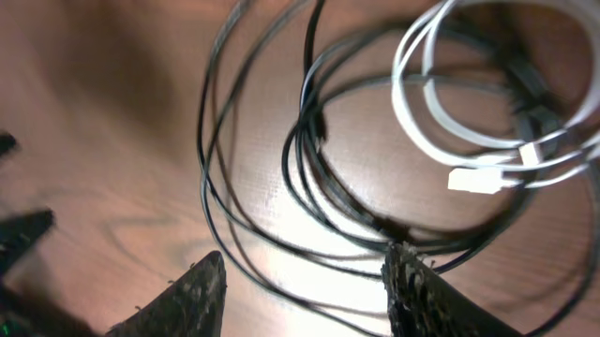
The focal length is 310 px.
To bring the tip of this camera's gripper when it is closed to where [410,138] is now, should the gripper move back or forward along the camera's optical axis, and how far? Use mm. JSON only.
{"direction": "forward", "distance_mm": 105}

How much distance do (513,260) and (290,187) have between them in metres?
0.159

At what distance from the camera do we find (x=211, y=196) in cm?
26.6

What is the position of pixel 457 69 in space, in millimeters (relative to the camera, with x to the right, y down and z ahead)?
(96, -58, 181)

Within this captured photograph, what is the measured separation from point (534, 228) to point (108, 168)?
1.173ft

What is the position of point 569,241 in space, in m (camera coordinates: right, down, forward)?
(0.165, 0.045, 0.183)

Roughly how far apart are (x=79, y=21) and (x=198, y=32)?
0.414 feet

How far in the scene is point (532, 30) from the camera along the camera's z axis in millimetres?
164

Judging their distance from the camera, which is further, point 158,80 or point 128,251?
point 128,251

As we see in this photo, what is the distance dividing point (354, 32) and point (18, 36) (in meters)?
0.331

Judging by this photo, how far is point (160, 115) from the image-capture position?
26.3 centimetres

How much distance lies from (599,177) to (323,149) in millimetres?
161

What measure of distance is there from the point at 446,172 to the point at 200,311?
174 millimetres

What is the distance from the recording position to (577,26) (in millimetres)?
158

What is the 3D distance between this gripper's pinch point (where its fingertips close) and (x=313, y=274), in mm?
166

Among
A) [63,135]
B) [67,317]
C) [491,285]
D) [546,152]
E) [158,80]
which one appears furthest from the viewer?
[67,317]

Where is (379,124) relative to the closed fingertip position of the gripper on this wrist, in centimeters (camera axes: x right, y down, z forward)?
(5.5, -6.3, 10.9)

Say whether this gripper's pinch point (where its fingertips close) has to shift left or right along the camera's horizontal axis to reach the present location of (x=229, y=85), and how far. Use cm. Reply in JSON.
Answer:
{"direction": "left", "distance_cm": 5.2}

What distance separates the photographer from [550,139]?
17.3 cm

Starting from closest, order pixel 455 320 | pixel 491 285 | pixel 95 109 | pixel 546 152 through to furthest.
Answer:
pixel 455 320 → pixel 546 152 → pixel 491 285 → pixel 95 109

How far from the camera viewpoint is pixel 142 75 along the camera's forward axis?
0.259 metres

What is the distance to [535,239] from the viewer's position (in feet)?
0.620

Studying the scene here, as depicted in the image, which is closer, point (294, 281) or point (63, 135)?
point (294, 281)

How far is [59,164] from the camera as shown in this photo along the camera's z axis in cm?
32.6

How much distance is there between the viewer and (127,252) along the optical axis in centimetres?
32.4

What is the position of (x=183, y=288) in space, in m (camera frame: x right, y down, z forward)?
(-0.026, 0.028, 0.068)

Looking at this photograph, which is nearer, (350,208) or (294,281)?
(350,208)
